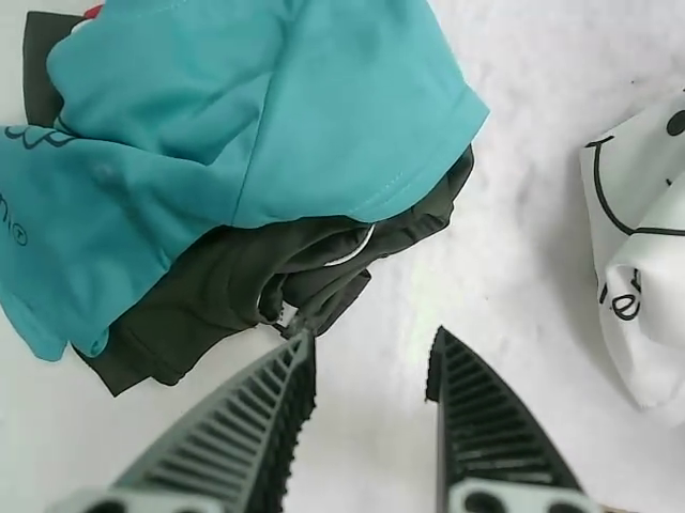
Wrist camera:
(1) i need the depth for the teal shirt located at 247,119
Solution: 18.6 cm
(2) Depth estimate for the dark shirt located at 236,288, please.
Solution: 22.4 cm
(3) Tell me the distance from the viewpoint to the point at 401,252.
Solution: 25.4 cm
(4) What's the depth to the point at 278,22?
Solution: 19.4 cm
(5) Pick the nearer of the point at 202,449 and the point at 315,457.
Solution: The point at 202,449
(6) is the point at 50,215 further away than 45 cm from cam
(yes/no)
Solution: No
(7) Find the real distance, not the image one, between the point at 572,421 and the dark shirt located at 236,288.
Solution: 18.2 cm
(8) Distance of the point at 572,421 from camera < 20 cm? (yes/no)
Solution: No
